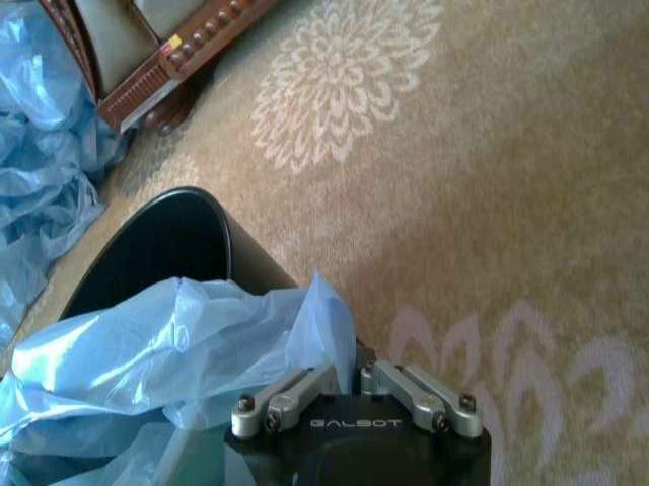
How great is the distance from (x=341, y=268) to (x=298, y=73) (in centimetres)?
43.3

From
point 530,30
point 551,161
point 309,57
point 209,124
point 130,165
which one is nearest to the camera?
point 551,161

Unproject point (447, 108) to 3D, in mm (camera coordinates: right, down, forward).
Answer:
(185, -163, 509)

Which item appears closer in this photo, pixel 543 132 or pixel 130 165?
pixel 543 132

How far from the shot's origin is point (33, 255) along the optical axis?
3.346ft

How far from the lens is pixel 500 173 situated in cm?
42.6

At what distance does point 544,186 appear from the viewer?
1.290ft

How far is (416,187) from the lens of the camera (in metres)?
0.483

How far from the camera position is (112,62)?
0.847 m

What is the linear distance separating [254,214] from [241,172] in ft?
0.389

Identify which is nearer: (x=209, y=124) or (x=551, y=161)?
(x=551, y=161)

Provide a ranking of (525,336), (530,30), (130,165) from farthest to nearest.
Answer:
(130,165) → (530,30) → (525,336)

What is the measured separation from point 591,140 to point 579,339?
0.187 meters

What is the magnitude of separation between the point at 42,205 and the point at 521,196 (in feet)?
4.197

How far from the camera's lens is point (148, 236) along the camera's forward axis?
0.308 metres

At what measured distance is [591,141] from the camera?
38.6cm

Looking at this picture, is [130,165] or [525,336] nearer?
[525,336]

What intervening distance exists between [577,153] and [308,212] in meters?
0.380

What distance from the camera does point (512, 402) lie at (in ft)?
1.076

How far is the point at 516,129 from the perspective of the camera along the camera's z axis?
1.439 ft

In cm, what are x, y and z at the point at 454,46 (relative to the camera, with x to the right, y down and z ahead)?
(21.2, -25.6, 55.0)

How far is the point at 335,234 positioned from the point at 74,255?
94.6 cm

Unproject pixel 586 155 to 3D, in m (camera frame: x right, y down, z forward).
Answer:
(0.301, -0.082, 0.382)
